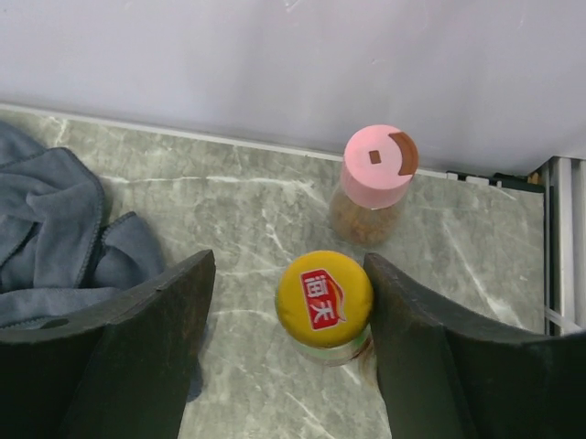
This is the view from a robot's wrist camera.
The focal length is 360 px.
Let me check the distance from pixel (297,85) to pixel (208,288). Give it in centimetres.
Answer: roughly 22.2 centimetres
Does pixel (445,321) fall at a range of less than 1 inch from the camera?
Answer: no
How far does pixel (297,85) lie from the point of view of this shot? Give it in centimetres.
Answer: roughly 30.9 centimetres
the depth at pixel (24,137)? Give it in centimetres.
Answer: roughly 36.0 centimetres
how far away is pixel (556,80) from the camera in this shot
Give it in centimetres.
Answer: roughly 25.0 centimetres
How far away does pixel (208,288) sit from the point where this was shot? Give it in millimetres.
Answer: roughly 141 millimetres
